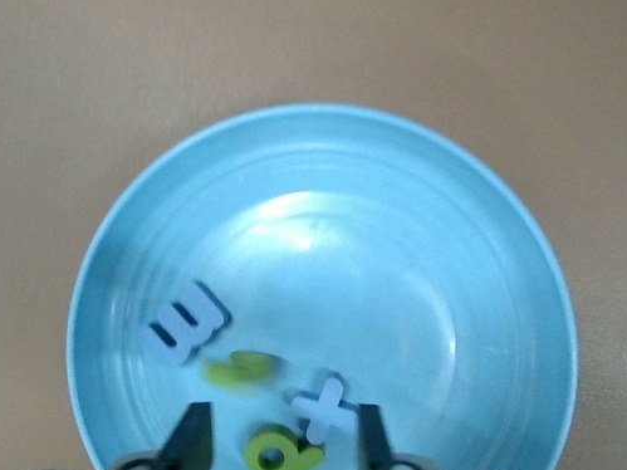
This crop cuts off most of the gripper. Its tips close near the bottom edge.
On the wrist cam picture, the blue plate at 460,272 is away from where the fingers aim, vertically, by 55 mm up.
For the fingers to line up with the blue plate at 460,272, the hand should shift 70 mm to the right.
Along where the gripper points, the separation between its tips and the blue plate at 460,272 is 38 mm.
